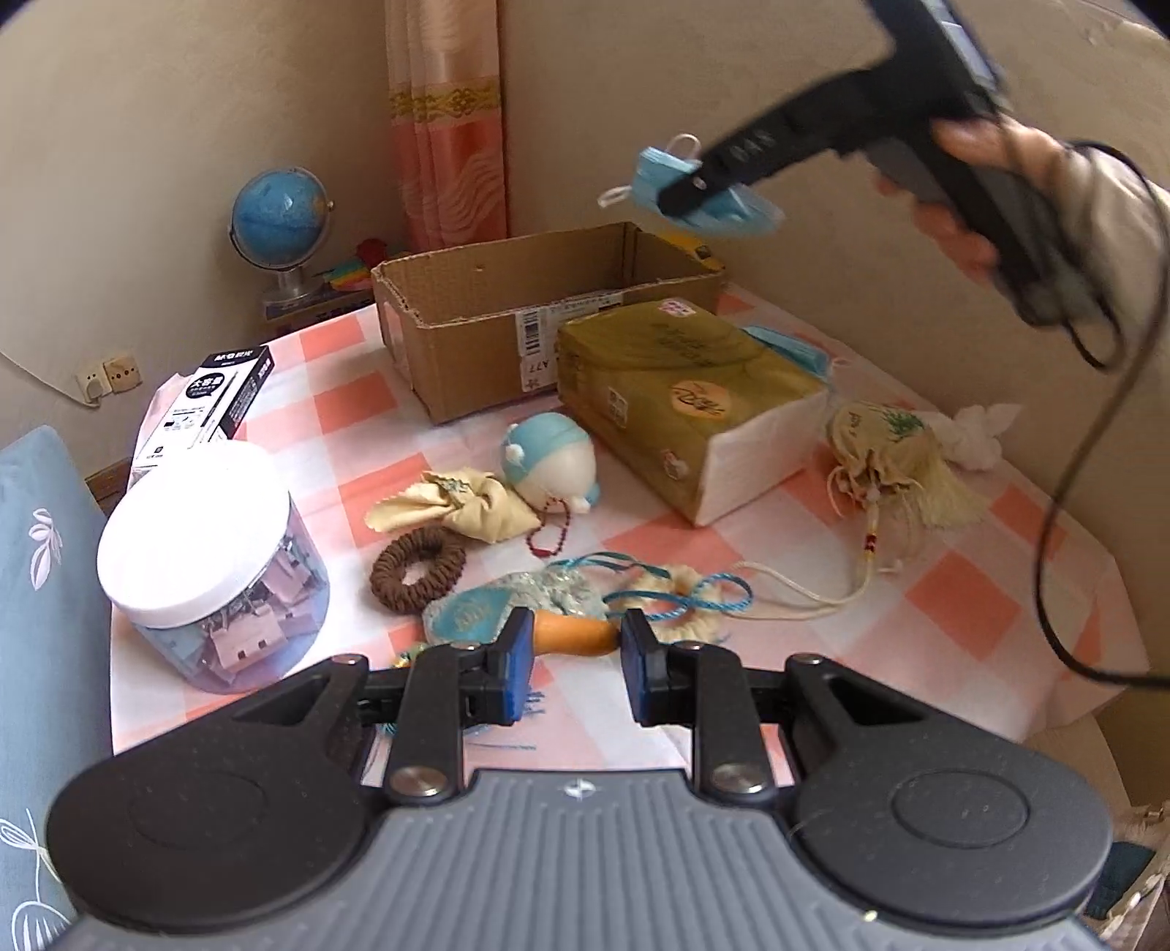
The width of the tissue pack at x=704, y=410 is 0.147 m.
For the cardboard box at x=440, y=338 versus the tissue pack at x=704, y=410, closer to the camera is the tissue pack.
